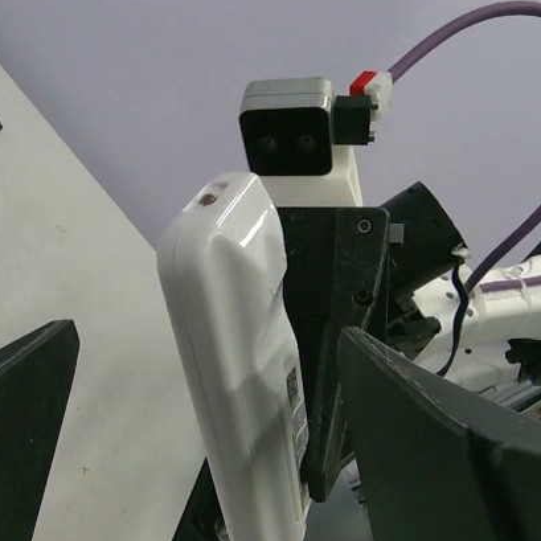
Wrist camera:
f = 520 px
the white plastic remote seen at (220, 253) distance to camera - 12 centimetres
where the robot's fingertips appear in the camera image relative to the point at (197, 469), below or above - above
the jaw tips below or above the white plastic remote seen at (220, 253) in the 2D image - below
